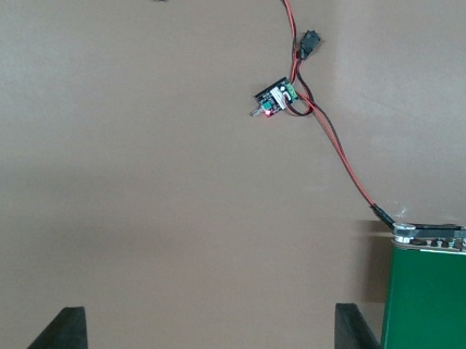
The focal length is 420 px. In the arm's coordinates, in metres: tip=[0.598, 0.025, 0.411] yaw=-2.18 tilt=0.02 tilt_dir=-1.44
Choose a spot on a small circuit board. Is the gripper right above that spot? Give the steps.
Small circuit board: pixel (273, 99)
Going straight down, the gripper lands at: (229, 177)
Offset right in the image ≈ 0.061 m
Offset up in the image ≈ 0.106 m
Image right, in the arm's axes = (cos(yaw), sin(yaw)) = (cos(-2.18), sin(-2.18)) = (-0.572, -0.820)
Image up, in the arm's axes = (-sin(yaw), cos(yaw)) = (0.820, -0.572)
Move = offset right × image right + offset up × image up = 0.061 × (-0.572, -0.820) + 0.106 × (0.820, -0.572) = (0.052, -0.111) m
New position = tip + move = (0.598, 0.025) + (0.052, -0.111) = (0.650, -0.086) m
Distance to move = √(0.052² + (-0.111)²) = 0.123 m
Lined up (within 0.02 m)? 0.123 ≥ 0.02, so no
